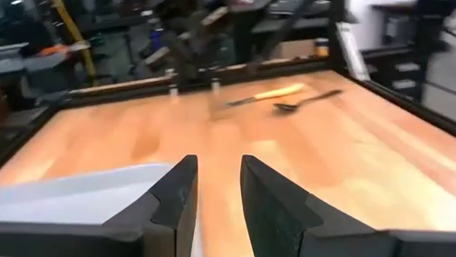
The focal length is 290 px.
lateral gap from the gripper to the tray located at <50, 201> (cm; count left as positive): 21.5
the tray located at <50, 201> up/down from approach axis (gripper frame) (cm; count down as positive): 20.4
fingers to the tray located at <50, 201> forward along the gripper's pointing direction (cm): 25.6
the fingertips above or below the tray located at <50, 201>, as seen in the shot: above
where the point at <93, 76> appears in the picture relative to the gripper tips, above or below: above
